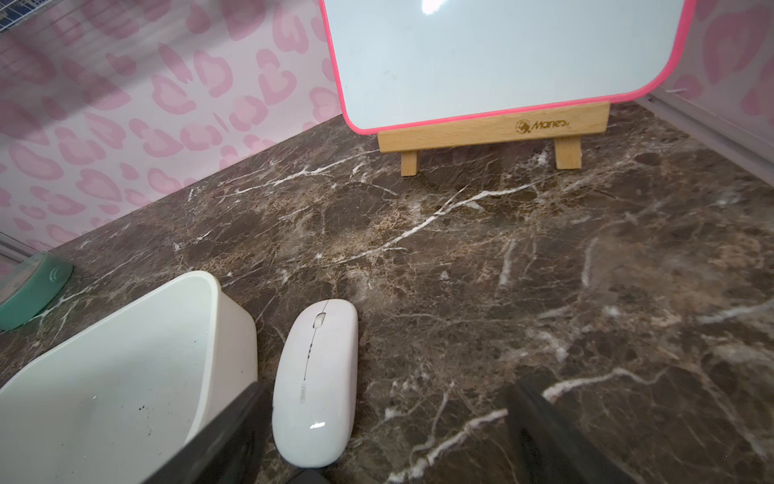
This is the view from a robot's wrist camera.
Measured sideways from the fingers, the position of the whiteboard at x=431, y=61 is 4 centimetres to the right.
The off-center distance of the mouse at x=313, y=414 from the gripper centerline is 5 centimetres to the left.
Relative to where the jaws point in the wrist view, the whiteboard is 12 centimetres up.
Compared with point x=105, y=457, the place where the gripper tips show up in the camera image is higher.
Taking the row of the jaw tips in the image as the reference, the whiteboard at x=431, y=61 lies above it.
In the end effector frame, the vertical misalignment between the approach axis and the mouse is 8 centimetres down.
